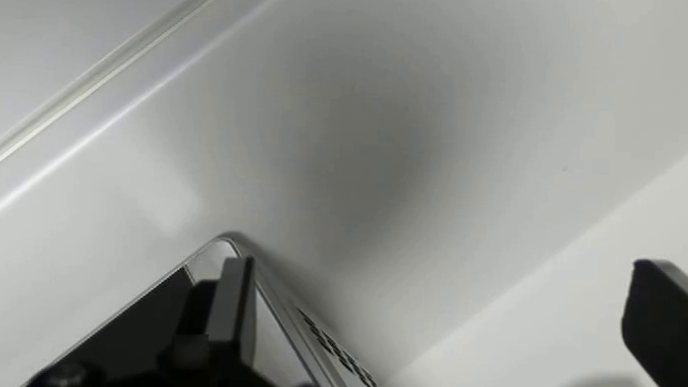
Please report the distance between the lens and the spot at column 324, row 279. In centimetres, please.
63.5 centimetres.
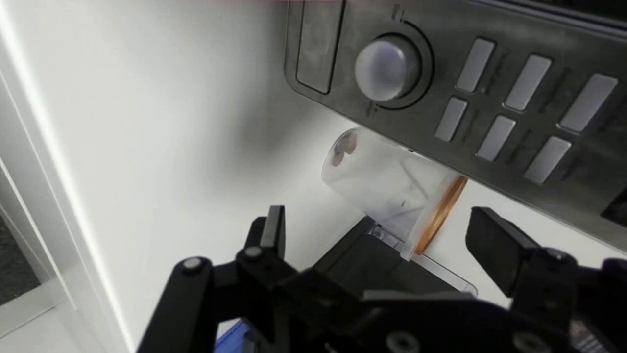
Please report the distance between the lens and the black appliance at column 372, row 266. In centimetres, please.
59.1 centimetres.
